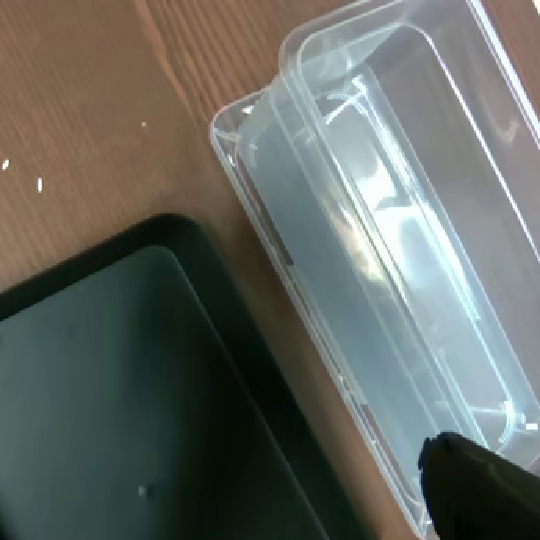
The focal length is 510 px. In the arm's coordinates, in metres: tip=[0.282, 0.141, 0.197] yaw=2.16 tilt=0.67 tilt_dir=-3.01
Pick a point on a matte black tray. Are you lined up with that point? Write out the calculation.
Matte black tray: at (102, 376)
Going straight down, the gripper lands at: (76, 387)
Error right in the picture ≈ 0.014 m
Error up in the picture ≈ 0.006 m
Picture right, in the arm's axes = (cos(yaw), sin(yaw)) = (cos(2.16), sin(2.16)) = (-0.556, 0.831)
Picture up, in the arm's axes = (-sin(yaw), cos(yaw)) = (-0.831, -0.556)
Move = error right * picture right + error up * picture up = 0.014 * (-0.556, 0.831) + 0.006 * (-0.831, -0.556) = (-0.013, 0.008) m
Goal = tip + move = (0.282, 0.141) + (-0.013, 0.008) = (0.269, 0.149) m
Length of the move = sqrt((-0.013)^2 + 0.008^2) = 0.015 m
Lined up (within 0.02 m)? 0.015 < 0.02, so yes
